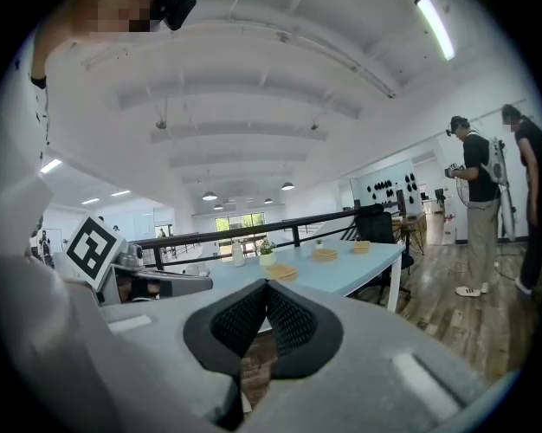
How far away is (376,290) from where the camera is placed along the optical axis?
137.1 centimetres

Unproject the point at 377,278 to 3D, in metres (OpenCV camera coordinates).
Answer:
(1.347, 0.790, 1.301)

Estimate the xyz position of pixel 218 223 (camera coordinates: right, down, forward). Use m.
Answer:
(-2.738, 0.394, 6.537)

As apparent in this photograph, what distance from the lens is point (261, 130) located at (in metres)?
3.45

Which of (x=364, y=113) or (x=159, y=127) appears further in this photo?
(x=364, y=113)

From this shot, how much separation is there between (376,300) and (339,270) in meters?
1.38

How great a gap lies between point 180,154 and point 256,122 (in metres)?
2.61

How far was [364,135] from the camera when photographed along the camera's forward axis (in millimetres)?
2920

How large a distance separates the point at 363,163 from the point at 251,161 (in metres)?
3.80

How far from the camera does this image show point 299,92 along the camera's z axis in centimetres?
224.5

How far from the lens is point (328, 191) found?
4.88 m

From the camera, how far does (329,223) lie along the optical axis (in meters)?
3.46

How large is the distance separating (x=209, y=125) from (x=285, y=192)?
4.94m

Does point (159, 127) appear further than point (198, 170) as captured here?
No

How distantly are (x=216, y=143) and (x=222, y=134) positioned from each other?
1.429 ft

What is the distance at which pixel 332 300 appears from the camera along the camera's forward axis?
6.7 centimetres

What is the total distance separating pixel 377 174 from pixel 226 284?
6.25 meters

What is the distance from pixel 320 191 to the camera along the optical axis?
207.68 inches

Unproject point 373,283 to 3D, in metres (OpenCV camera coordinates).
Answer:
(1.304, 0.863, 1.319)

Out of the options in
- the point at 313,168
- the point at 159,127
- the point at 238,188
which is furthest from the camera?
the point at 238,188

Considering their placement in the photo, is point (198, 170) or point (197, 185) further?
point (197, 185)

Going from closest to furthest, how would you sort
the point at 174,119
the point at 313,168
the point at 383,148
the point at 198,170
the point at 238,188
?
the point at 174,119 < the point at 383,148 < the point at 198,170 < the point at 313,168 < the point at 238,188

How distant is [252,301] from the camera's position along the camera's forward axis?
0.288 feet
